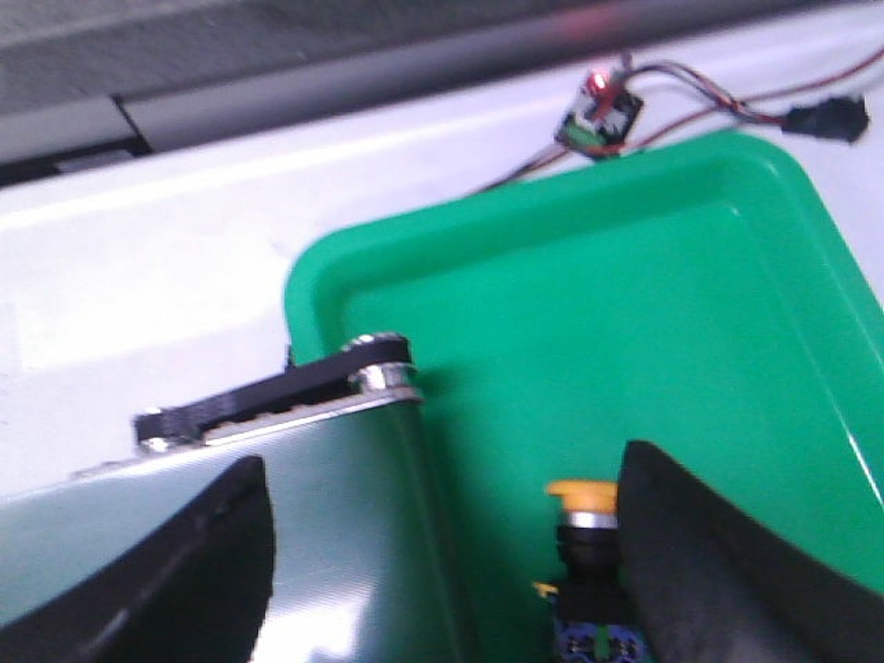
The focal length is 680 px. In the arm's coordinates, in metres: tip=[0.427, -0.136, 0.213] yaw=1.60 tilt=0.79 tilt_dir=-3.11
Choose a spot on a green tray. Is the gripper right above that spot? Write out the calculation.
Green tray: pixel (673, 297)
Going straight down, the gripper lands at: (455, 565)
Offset right in the image ≈ 0.112 m
Offset up in the image ≈ 0.129 m
Image right, in the arm's axes = (cos(yaw), sin(yaw)) = (cos(1.60), sin(1.60)) = (-0.029, 1.000)
Image up, in the arm's axes = (-sin(yaw), cos(yaw)) = (-1.000, -0.029)
Move = offset right * image right + offset up * image up = 0.112 * (-0.029, 1.000) + 0.129 * (-1.000, -0.029) = (-0.132, 0.108) m
Target = tip + move = (0.427, -0.136) + (-0.132, 0.108) = (0.295, -0.028) m
Length of the move = sqrt((-0.132)^2 + 0.108^2) = 0.171 m
Lined up (within 0.02 m)? 0.171 >= 0.02, so no
